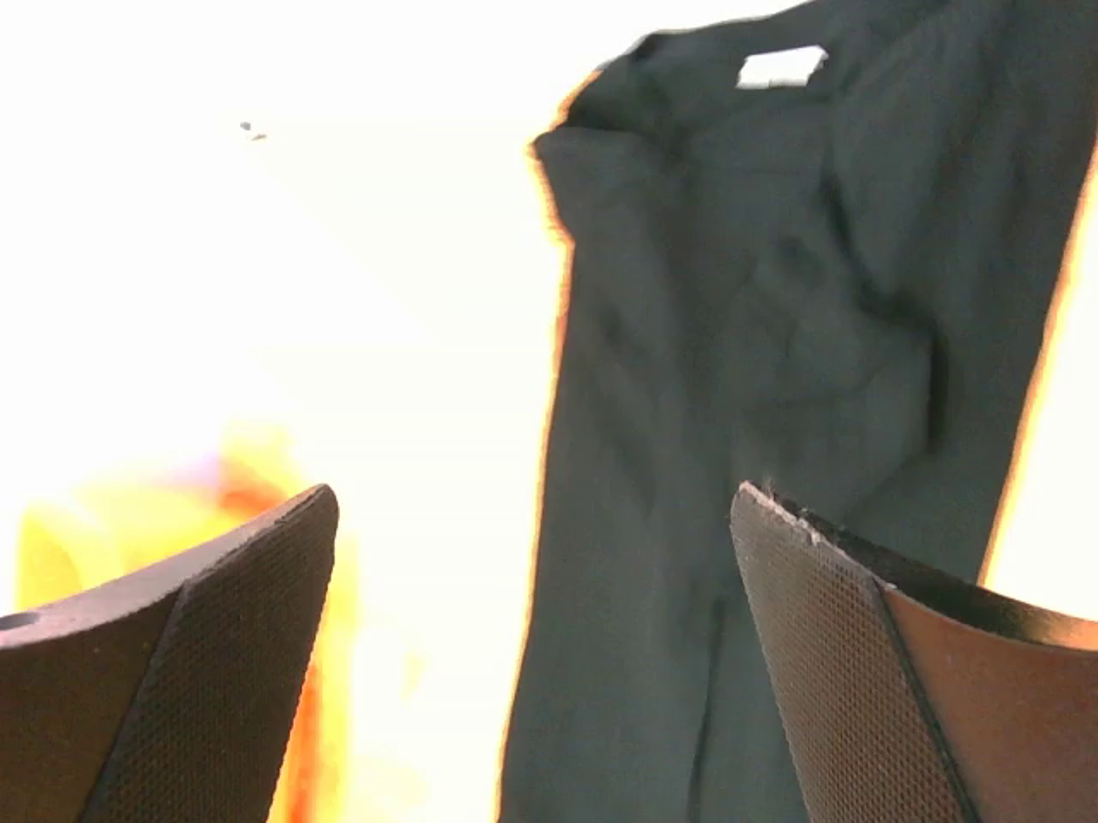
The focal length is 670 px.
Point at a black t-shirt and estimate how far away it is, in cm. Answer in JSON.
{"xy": [772, 378], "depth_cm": 32.0}
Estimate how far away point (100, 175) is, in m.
0.622
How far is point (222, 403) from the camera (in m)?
0.696
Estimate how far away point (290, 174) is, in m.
0.610
